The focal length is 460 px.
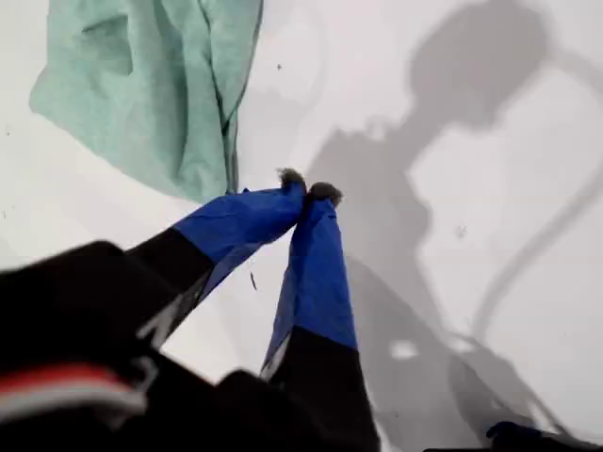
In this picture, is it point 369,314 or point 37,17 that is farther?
point 37,17

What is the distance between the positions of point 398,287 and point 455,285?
0.032 metres

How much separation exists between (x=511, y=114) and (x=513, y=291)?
89 millimetres

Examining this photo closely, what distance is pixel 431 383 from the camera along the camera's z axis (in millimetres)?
262

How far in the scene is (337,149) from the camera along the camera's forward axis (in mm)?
276

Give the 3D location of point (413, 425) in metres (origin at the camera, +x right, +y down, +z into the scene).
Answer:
(0.066, 0.116, 0.270)

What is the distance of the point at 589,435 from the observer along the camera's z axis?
0.226 meters

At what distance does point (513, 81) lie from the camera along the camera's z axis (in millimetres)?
227

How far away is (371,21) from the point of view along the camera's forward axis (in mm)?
257

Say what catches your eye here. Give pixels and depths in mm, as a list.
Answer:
- t-shirt (155,80): 312 mm

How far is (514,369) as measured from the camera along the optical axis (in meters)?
0.240

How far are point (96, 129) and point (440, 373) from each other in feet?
1.011

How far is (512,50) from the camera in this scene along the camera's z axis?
0.742 ft

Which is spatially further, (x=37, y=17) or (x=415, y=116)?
(x=37, y=17)

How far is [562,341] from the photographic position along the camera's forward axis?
0.228 m

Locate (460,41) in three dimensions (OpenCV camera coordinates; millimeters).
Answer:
(82, -94, 237)

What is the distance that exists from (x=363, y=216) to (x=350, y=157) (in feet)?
0.116
